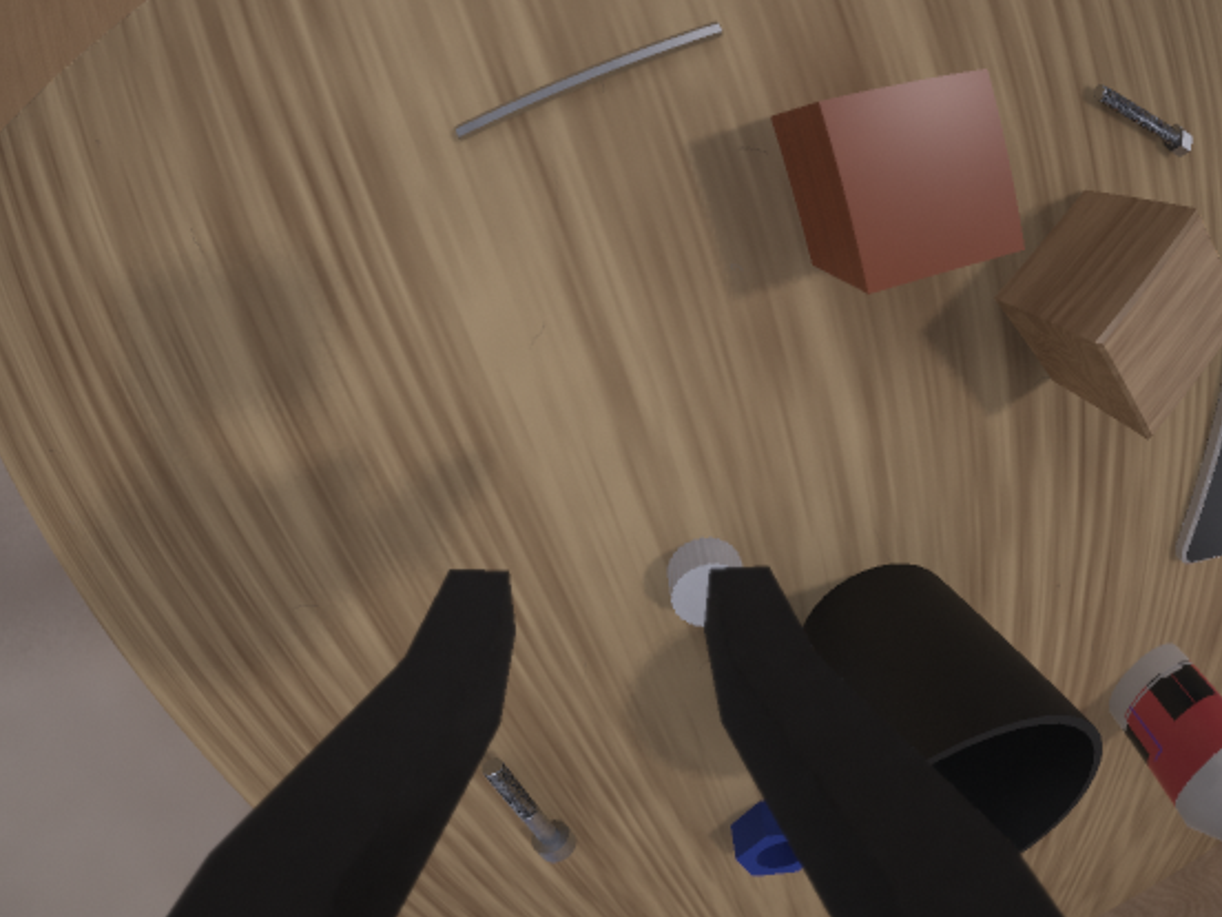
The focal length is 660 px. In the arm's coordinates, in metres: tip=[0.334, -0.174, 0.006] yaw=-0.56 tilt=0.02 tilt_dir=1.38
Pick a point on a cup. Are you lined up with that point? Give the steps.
Cup: pixel (959, 696)
Where the gripper would land: (609, 378)
Error right in the picture ~ 0.087 m
Error up in the picture ~ -0.058 m
Picture right, in the arm's axes = (cos(yaw), sin(yaw)) = (cos(-0.56), sin(-0.56)) = (0.847, -0.531)
Picture up, in the arm's axes = (-sin(yaw), cos(yaw)) = (0.531, 0.847)
Move = error right * picture right + error up * picture up = 0.087 * (0.847, -0.531) + (-0.058) * (0.531, 0.847) = (0.043, -0.095) m
Goal = tip + move = (0.334, -0.174) + (0.043, -0.095) = (0.377, -0.269) m
Distance to move = sqrt(0.043**2 + (-0.095)**2) = 0.104 m
Lined up (within 0.02 m)? 0.104 >= 0.02, so no
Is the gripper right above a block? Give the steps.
Block: pixel (902, 180)
Where the gripper would land: (609, 378)
Error right in the picture ~ 0.064 m
Error up in the picture ~ 0.059 m
Picture right, in the arm's axes = (cos(yaw), sin(yaw)) = (cos(-0.56), sin(-0.56)) = (0.847, -0.531)
Picture up, in the arm's axes = (-sin(yaw), cos(yaw)) = (0.531, 0.847)
Move = error right * picture right + error up * picture up = 0.064 * (0.847, -0.531) + 0.059 * (0.531, 0.847) = (0.086, 0.016) m
Goal = tip + move = (0.334, -0.174) + (0.086, 0.016) = (0.420, -0.158) m
Distance to move = sqrt(0.086**2 + 0.016**2) = 0.087 m
Lined up (within 0.02 m)? 0.087 >= 0.02, so no
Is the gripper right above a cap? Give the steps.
Cap: pixel (694, 574)
Where the gripper would land: (609, 378)
Error right in the picture ~ 0.025 m
Error up in the picture ~ -0.057 m
Picture right, in the arm's axes = (cos(yaw), sin(yaw)) = (cos(-0.56), sin(-0.56)) = (0.847, -0.531)
Picture up, in the arm's axes = (-sin(yaw), cos(yaw)) = (0.531, 0.847)
Move = error right * picture right + error up * picture up = 0.025 * (0.847, -0.531) + (-0.057) * (0.531, 0.847) = (-0.009, -0.062) m
Goal = tip + move = (0.334, -0.174) + (-0.009, -0.062) = (0.325, -0.236) m
Distance to move = sqrt((-0.009)**2 + (-0.062)**2) = 0.063 m
Lined up (within 0.02 m)? 0.063 >= 0.02, so no
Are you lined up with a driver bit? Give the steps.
Driver bit: pixel (587, 78)
Where the gripper would land: (609, 378)
Error right in the picture ~ -0.004 m
Error up in the picture ~ 0.082 m
Picture right, in the arm's axes = (cos(yaw), sin(yaw)) = (cos(-0.56), sin(-0.56)) = (0.847, -0.531)
Picture up, in the arm's axes = (-sin(yaw), cos(yaw)) = (0.531, 0.847)
Move = error right * picture right + error up * picture up = -0.004 * (0.847, -0.531) + 0.082 * (0.531, 0.847) = (0.040, 0.072) m
Goal = tip + move = (0.334, -0.174) + (0.040, 0.072) = (0.374, -0.102) m
Distance to move = sqrt(0.040**2 + 0.072**2) = 0.082 m
Lined up (within 0.02 m)? 0.082 >= 0.02, so no
